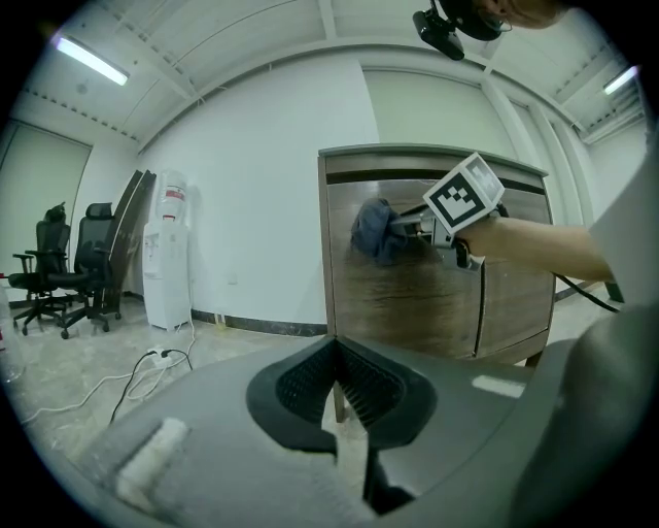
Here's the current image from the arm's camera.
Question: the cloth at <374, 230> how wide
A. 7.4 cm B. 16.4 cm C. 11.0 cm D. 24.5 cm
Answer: C. 11.0 cm

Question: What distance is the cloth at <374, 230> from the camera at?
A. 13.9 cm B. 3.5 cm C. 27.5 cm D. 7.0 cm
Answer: C. 27.5 cm

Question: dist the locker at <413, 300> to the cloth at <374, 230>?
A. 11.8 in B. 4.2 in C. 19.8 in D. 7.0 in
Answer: D. 7.0 in

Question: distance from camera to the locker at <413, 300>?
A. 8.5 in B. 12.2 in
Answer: B. 12.2 in

